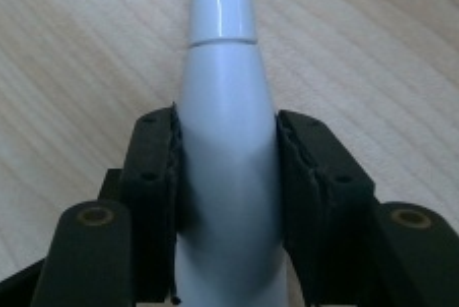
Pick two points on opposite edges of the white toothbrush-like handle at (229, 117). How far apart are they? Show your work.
Real span ≈ 1.9 cm
Edge pixels: (180, 119), (275, 116)
Span in pixels = √((275 − 180)² + (119 − 116)²) = 95 px
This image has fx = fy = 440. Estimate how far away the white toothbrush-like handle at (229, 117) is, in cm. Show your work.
Depth = focal length × real span / span in pixels = 440 × 1.9 / 95 = 8.8 cm
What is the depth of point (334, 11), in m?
0.112
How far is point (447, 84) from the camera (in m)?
0.111
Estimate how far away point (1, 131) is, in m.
0.114
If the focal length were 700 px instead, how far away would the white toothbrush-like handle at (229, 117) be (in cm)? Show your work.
Depth = focal length × real span / span in pixels = 700 × 1.9 / 95 = 14.0 cm
